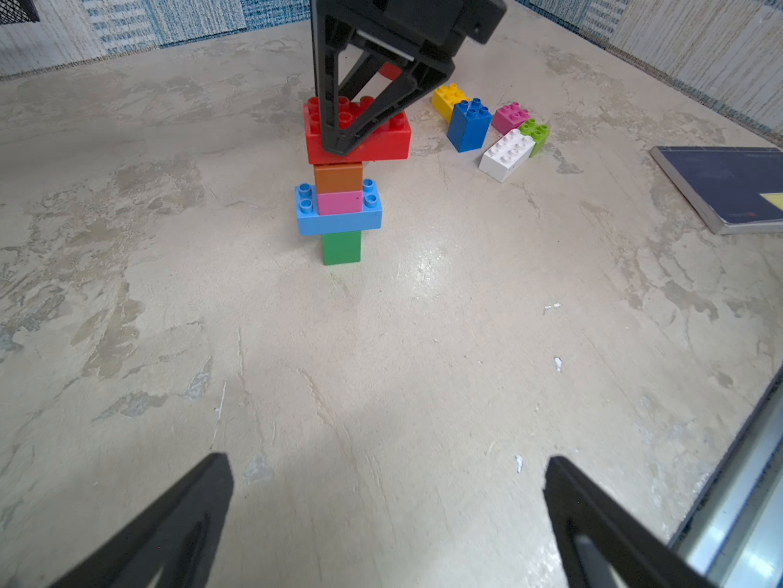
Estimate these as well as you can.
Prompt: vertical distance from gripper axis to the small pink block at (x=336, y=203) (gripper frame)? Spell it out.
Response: Up three centimetres

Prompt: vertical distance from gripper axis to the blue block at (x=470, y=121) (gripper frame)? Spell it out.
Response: Up eight centimetres

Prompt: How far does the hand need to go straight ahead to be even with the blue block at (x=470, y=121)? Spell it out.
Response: Thirty-three centimetres

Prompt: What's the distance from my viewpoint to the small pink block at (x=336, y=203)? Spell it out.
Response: Twenty-three centimetres

